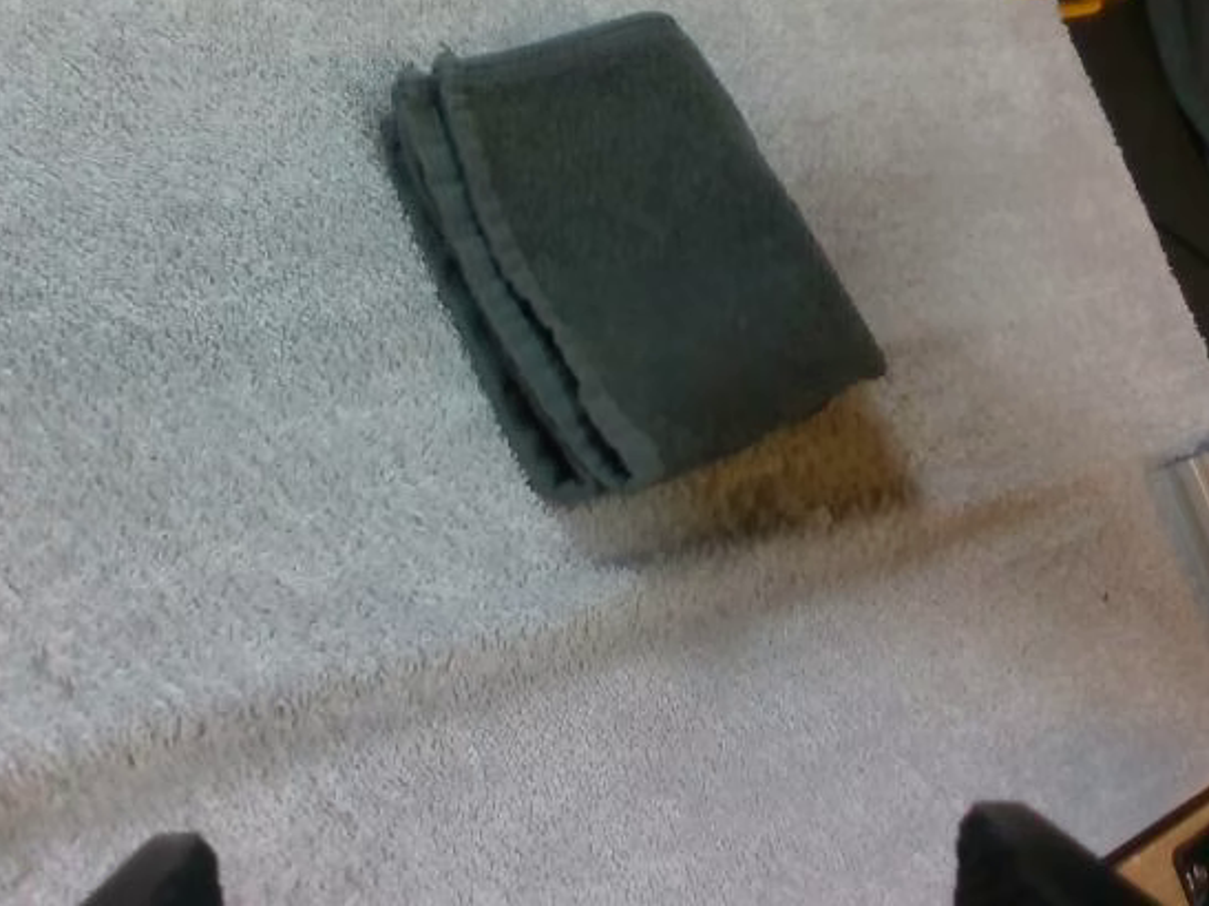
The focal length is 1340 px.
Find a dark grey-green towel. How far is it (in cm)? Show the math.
Location: (653, 314)
Edge pixels: (521, 50), (723, 453)
Size in pixels = √((723 − 521)² + (453 − 50)²) = 451 px
True size ≈ 14.0 cm
Depth = focal length × true size ÷ size in pixels = 1340 × 14.0 ÷ 451 = 41.6 cm
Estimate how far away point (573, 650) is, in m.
0.381
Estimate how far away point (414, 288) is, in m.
0.385
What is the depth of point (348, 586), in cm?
34.6
